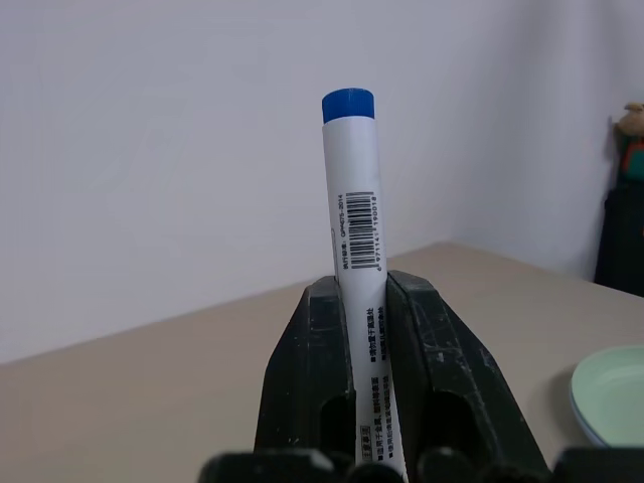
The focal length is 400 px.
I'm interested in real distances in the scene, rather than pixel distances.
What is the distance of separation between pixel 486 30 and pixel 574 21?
23.0cm

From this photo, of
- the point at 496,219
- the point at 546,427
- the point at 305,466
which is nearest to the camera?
the point at 305,466

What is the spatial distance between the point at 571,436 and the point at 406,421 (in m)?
0.341

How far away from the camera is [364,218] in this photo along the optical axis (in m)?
0.090

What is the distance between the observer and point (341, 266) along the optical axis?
0.298 ft

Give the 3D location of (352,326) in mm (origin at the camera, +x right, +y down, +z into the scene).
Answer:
(7, 19, 89)

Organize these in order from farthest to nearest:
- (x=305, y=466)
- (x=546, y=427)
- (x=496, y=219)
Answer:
(x=496, y=219), (x=546, y=427), (x=305, y=466)

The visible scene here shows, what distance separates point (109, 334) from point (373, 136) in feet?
1.747

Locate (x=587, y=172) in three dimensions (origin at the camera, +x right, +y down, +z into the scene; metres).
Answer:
(0.647, -0.174, 0.961)

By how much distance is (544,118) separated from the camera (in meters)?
0.841

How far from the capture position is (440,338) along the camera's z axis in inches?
2.62

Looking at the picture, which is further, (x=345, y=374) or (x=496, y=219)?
(x=496, y=219)

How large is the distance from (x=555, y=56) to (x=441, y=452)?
0.988 m

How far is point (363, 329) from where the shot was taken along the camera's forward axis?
89 millimetres

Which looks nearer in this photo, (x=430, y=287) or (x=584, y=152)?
(x=430, y=287)

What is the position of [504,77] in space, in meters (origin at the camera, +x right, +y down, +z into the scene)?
(0.361, -0.328, 0.780)

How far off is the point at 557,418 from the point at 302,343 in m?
0.372

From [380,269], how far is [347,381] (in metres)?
0.035

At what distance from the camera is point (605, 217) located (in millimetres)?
1064

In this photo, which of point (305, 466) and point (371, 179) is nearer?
point (305, 466)

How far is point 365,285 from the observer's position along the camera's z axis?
0.090m

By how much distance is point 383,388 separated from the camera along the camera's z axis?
89 mm

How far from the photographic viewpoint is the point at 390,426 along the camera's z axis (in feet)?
0.291
